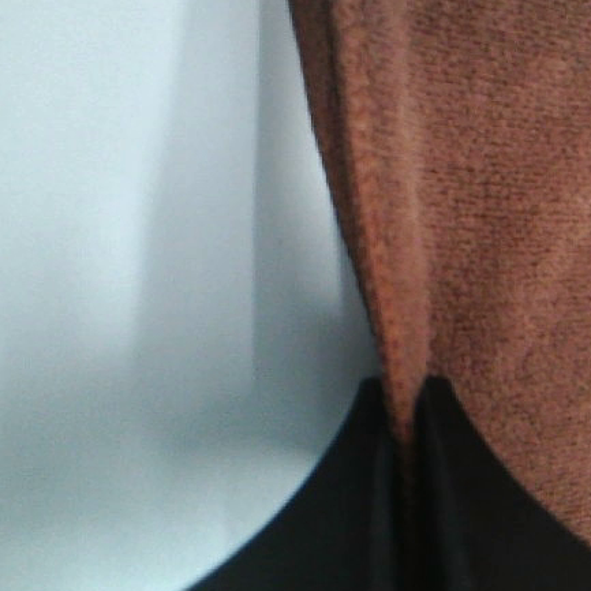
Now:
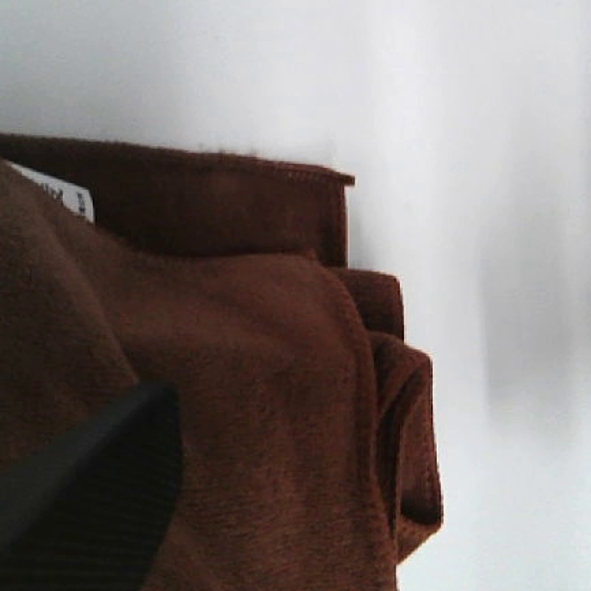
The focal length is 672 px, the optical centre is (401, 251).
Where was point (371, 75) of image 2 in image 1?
out of view
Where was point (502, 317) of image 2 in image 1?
out of view
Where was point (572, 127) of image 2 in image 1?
out of view
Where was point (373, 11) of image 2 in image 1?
out of view
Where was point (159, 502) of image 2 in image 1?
on the gripper
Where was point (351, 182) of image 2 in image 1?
out of view
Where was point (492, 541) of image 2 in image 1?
out of view
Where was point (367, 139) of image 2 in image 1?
out of view
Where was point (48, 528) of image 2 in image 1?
on the gripper
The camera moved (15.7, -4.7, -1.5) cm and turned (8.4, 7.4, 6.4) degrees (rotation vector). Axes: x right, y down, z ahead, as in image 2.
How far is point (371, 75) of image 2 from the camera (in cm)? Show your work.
Same point in image 1: out of view, so can't triangulate
Depth ≈ 25.4 cm
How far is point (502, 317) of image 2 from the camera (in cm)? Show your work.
Same point in image 1: out of view, so can't triangulate
Depth ≈ 28.8 cm
